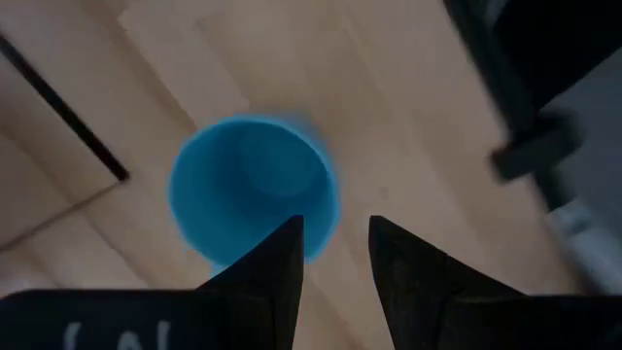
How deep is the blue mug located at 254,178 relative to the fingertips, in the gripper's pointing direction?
14.1 cm
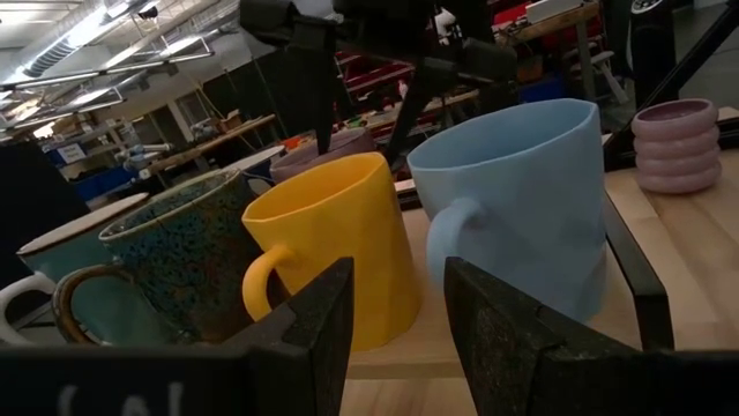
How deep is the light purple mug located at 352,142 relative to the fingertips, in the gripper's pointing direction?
20.6 cm
